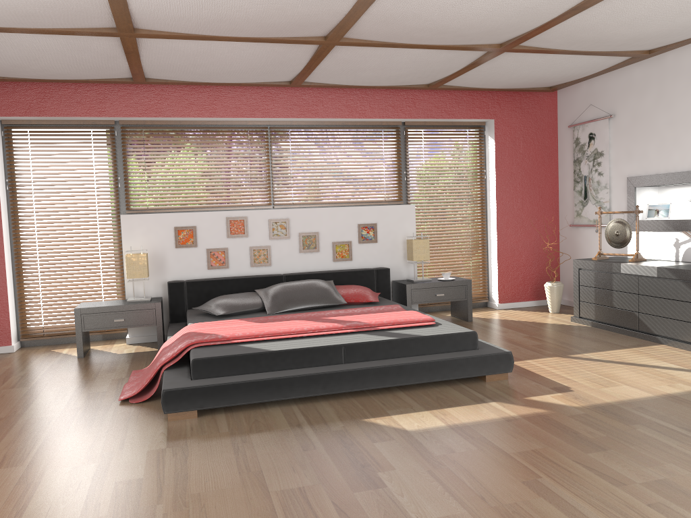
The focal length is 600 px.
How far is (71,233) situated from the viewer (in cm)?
564

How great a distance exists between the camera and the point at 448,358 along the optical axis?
376 cm

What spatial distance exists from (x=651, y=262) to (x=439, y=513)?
378cm

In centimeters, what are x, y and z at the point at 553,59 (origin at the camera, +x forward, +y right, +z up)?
(505, 175, 168)

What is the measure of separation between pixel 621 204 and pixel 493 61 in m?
1.99

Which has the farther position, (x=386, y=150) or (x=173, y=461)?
(x=386, y=150)

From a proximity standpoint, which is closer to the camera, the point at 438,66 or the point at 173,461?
the point at 173,461

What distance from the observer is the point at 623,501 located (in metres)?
2.23

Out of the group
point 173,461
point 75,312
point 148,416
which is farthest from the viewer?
point 75,312

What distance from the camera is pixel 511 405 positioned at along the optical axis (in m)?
3.39

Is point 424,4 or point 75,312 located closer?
point 424,4

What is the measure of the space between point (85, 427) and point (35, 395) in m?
0.92

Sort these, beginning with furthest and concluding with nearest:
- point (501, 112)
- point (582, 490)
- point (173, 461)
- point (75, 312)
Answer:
point (501, 112)
point (75, 312)
point (173, 461)
point (582, 490)

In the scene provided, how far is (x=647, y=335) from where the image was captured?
15.9ft

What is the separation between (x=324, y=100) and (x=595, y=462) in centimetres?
444

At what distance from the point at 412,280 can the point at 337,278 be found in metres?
0.76

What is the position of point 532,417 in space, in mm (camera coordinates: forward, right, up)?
(3167, 987, -841)

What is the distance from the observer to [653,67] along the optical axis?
5.38 m

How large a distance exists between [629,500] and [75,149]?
5.30 meters

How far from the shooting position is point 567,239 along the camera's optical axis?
22.1ft

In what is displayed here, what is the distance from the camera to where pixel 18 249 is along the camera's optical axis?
18.2 feet

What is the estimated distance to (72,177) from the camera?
5608mm

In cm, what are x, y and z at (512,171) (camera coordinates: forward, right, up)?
(665, 186, 97)
